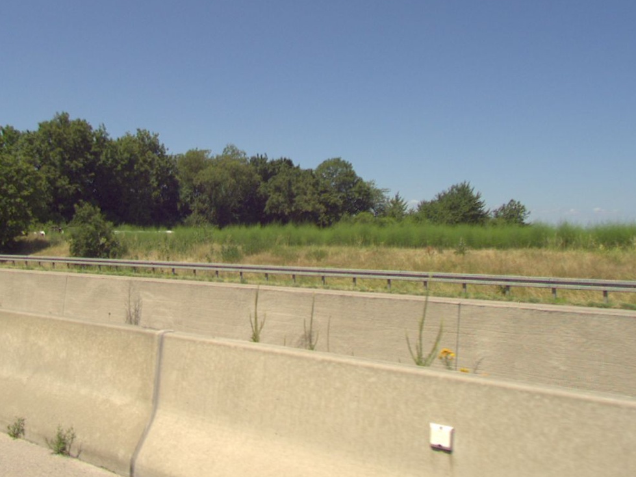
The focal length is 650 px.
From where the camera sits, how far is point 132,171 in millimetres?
71225

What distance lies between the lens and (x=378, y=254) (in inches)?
1375

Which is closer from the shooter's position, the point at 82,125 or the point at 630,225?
the point at 630,225

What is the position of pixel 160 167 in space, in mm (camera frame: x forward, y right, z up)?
(74715, -18611, 8169)

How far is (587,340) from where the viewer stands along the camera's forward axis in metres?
4.82

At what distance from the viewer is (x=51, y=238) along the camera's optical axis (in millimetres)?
54391

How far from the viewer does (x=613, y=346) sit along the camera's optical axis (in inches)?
186

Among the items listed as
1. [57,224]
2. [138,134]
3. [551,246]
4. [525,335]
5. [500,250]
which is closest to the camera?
[525,335]

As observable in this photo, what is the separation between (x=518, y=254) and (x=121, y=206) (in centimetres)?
5181

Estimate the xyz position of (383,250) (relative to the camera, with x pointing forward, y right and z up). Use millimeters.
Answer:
(35338, 3268, -602)

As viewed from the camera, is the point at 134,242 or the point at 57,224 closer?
the point at 134,242

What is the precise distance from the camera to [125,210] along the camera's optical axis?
72.4 m

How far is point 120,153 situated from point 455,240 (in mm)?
45660

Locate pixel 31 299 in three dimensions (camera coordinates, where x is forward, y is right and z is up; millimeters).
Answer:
(8115, -3790, -798)

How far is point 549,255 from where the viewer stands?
102 feet

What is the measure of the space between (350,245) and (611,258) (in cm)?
1358

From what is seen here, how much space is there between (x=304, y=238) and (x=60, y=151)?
39.0 m

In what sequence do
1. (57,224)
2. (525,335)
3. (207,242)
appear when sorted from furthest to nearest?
(57,224) > (207,242) > (525,335)

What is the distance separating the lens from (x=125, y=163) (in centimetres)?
6970

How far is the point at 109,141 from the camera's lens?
7020 cm

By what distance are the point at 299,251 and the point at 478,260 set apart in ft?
33.3

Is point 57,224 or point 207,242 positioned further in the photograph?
point 57,224

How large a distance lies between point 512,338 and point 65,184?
68084mm
